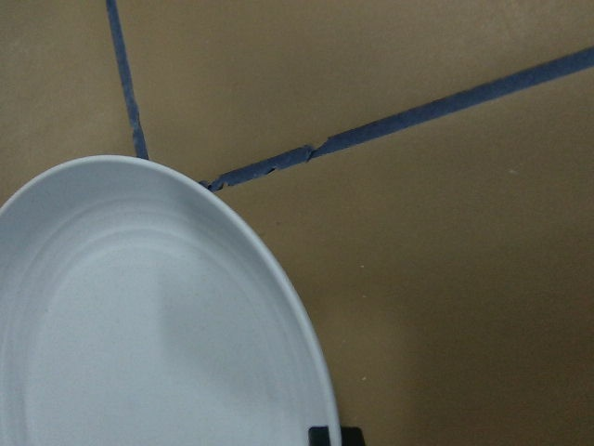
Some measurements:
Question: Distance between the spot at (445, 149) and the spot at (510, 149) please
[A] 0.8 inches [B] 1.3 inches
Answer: [B]

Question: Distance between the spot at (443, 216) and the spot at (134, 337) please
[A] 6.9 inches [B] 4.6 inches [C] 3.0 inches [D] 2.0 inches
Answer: [A]

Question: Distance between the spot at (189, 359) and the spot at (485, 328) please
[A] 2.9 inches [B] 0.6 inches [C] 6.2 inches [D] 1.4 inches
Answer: [C]

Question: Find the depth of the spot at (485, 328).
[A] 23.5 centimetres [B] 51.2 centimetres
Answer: [A]

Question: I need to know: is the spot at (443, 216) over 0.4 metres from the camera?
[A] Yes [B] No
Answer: [B]

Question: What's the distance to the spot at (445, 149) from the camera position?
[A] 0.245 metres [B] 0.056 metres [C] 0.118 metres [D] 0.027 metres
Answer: [A]

